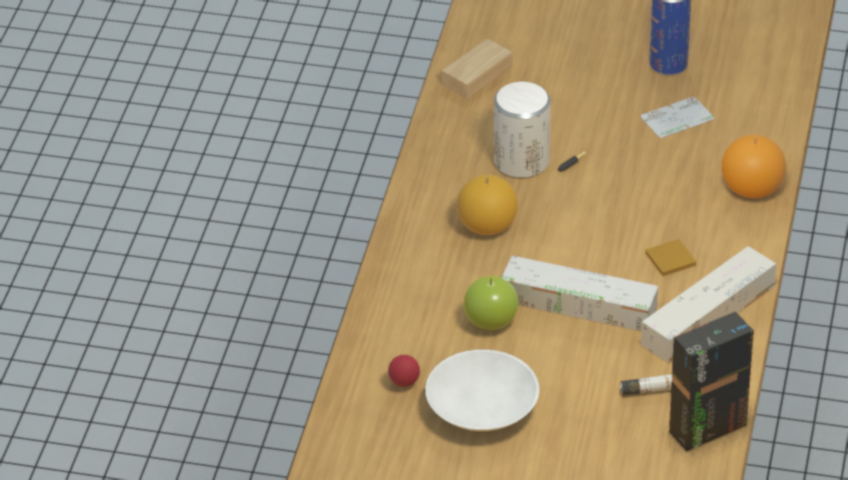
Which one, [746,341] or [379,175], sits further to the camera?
[379,175]

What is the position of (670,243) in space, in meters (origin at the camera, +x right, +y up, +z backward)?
(0.317, -0.005, -3.955)

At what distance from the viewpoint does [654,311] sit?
386.0cm

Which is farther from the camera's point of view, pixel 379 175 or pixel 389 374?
pixel 379 175

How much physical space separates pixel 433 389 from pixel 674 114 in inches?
25.08

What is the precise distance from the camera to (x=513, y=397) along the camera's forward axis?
3.75 meters

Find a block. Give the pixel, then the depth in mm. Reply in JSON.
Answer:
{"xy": [477, 68], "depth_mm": 4202}

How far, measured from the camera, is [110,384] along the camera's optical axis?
4.97 metres

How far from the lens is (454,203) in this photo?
403.2 cm

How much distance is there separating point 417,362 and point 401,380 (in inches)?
1.23

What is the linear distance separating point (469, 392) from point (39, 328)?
148.3cm

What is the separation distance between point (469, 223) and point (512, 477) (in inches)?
16.74

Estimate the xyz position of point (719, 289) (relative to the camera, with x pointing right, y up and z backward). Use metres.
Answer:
(0.369, -0.062, -3.838)

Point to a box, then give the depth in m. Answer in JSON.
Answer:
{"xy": [710, 381], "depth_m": 3.625}

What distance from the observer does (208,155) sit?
539.8 centimetres

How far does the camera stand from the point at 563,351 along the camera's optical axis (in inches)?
150.33

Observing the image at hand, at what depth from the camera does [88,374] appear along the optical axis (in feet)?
16.37

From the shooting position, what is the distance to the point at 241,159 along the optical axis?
5.39 m

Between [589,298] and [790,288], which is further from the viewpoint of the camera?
[790,288]
